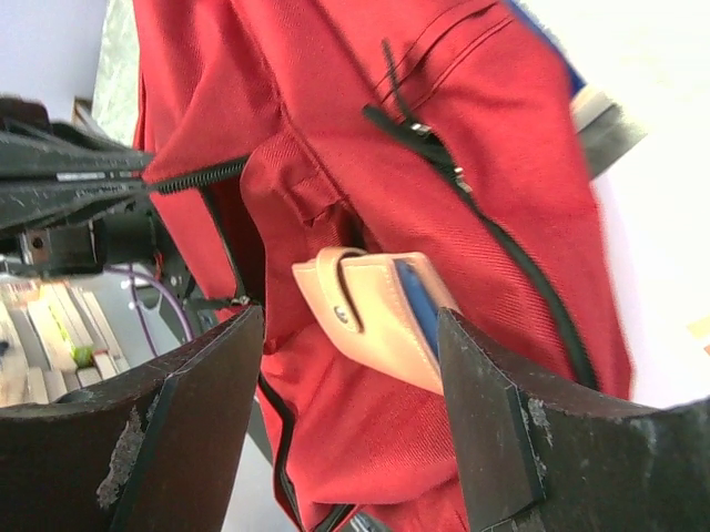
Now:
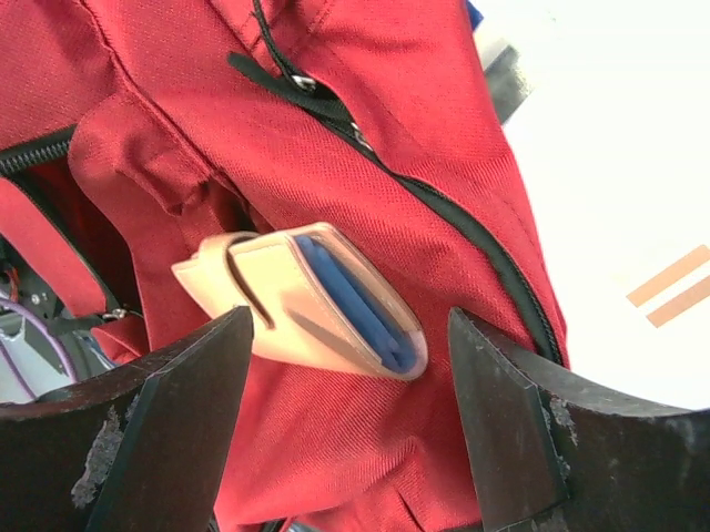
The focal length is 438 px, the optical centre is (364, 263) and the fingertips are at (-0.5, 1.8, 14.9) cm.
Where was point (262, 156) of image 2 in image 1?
[379, 190]
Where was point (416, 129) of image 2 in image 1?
[511, 177]
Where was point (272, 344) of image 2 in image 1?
[359, 346]
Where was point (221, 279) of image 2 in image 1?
[330, 285]
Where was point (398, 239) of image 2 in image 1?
[475, 275]
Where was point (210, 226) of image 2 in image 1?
[329, 239]
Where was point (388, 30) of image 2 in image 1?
[498, 91]
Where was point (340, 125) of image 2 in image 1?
[445, 170]
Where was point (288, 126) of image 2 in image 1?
[403, 167]
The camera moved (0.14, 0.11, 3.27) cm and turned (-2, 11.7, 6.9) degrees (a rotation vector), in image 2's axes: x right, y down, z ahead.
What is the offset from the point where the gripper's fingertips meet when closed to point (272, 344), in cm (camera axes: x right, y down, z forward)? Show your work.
Match in image 1: (359, 346)
Lens distortion: small
Without the rotation = (359, 346) rotated by (2, -11.7, -6.9) degrees = (278, 337)
Disparity in y = 337 - 344 = -7 px, too small to triangulate
Estimated depth ≈ 18.7 cm
Right of the camera = (x - centre x) * depth / focal length = (272 - 364) * 18.7 / 438 = -3.9 cm
Down from the camera = (y - centre y) * depth / focal length = (344 - 263) * 18.7 / 438 = 3.5 cm
From the fingertips = (right, down, depth) - fingertips = (-3.9, 3.5, 18.7) - (-0.5, 1.8, 14.9) = (-3.4, 1.7, 3.8) cm
Would the fingertips close on that exact spot? no
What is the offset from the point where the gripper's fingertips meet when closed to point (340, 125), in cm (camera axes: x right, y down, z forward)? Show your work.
Match in image 1: (445, 170)
Lens distortion: small
Without the rotation = (445, 170) rotated by (2, -11.7, -6.9) degrees = (343, 152)
Disparity in y = 152 - 125 = 27 px
Pixels from centre = 152 - 263 = -111 px
Depth = (focal length * move down - pixels from centre * move ahead) / disparity = (438 * 0.11 - (-111) * 3.27) / 27 = (48.18 - (-362.97)) / 27 = 411.15 / 27 = 15.2 cm
Right of the camera = (x - centre x) * depth / focal length = (340 - 364) * 15.2 / 438 = -0.8 cm
Down from the camera = (y - centre y) * depth / focal length = (125 - 263) * 15.2 / 438 = -4.8 cm
From the fingertips = (right, down, depth) - fingertips = (-0.8, -4.8, 15.2) - (-0.5, 1.8, 14.9) = (-0.3, -6.6, 0.3) cm
Would the fingertips close on that exact spot? no
